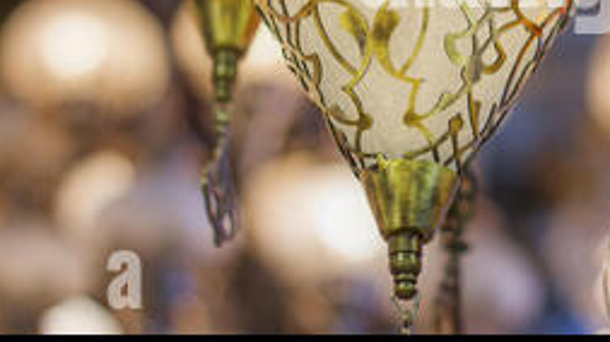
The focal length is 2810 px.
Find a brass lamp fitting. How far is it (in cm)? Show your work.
Location: (408, 213)
Endpoints: (403, 299), (411, 160)
Apparent size = sqrt((411 - 403)**2 + (299 - 160)**2) = 139 px
Physical size ~ 5.7 cm
Depth = focal length * physical size / apparent size = 2810 * 5.7 / 139 = 115.2 cm
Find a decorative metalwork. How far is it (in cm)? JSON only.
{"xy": [377, 30], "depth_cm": 112.7}
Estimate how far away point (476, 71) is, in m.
1.143
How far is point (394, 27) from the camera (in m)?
1.126
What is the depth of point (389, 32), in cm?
112.7
